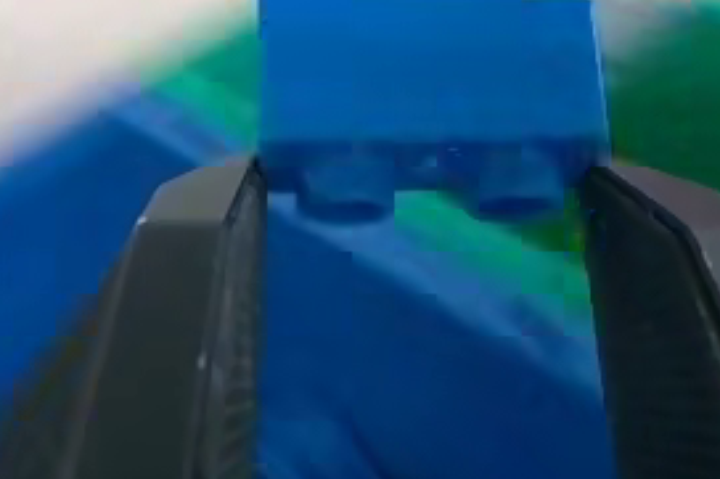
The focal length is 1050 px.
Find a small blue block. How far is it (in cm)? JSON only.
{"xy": [435, 83], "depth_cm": 9.6}
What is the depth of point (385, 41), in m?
0.098
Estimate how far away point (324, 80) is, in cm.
9.7
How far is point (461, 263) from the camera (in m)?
0.190
